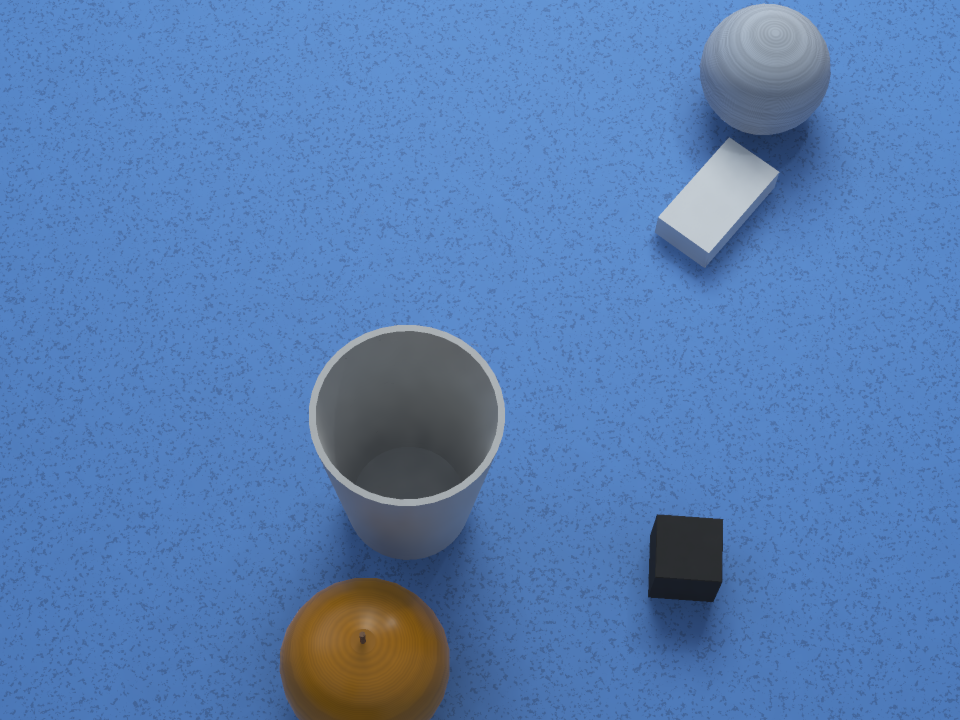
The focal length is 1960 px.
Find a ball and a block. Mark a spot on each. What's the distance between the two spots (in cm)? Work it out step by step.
Ball: at (765, 69), depth: about 97.6 cm
Block: at (716, 202), depth: about 99.5 cm
Gap in the image plane: about 6.8 cm
Depth gap = 99.5 - 97.6 = 1.9 cm
Distance = sqrt(gap in the image plane^2 + depth gap^2) = sqrt(6.8^2 + 1.9^2) = 7.1 cm
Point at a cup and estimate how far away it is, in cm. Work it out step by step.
Position in the image: (407, 435)
Opposite edges: (329, 477), (501, 395)
Apparent size = sqrt((501 - 329)^2 + (477 - 395)^2) = 191 px
Actual size: about 8.3 cm
Distance = focal length * actual size / apparent size = 1960 * 8.3 / 191 = 85.2 cm
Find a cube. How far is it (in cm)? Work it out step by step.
Position in the image: (685, 558)
Opposite edges: (683, 599), (688, 516)
Apparent size = sqrt((688 - 683)^2 + (599 - 516)^2) = 83 px
Actual size: about 4.0 cm
Distance = focal length * actual size / apparent size = 1960 * 4.0 / 83 = 94.5 cm
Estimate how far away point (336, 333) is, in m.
0.977
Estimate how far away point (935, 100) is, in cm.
104.3
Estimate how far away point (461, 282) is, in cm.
99.1
